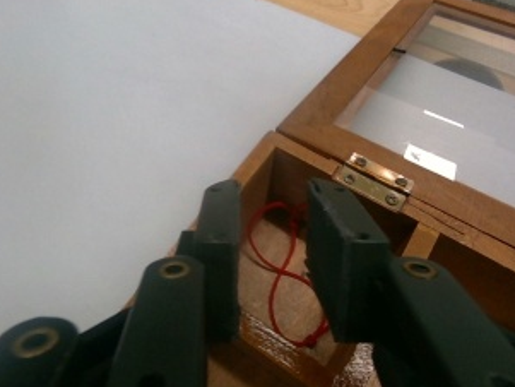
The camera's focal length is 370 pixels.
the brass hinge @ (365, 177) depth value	13.1 centimetres.
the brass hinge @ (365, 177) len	2.5 centimetres.
